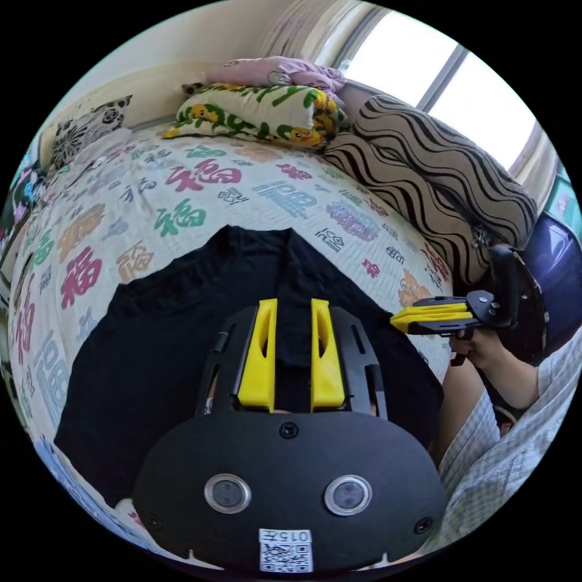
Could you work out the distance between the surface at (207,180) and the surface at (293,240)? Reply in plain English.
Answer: The actual distance between the surface at (207,180) and the surface at (293,240) is close to 12 in.
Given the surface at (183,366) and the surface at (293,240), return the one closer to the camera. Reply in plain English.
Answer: Looking at the surface at (183,366) and the surface at (293,240), what sits nearer the lens is the surface at (183,366).
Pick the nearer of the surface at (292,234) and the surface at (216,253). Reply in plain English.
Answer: Measured from the camera, the closer of the surface at (292,234) and the surface at (216,253) is the surface at (216,253).
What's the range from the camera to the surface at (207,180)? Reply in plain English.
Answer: The distance between the camera and the surface at (207,180) comes out to 13 in.
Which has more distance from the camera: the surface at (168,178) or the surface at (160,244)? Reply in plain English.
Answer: Measured from the camera, the farther of the surface at (160,244) and the surface at (168,178) is the surface at (168,178).
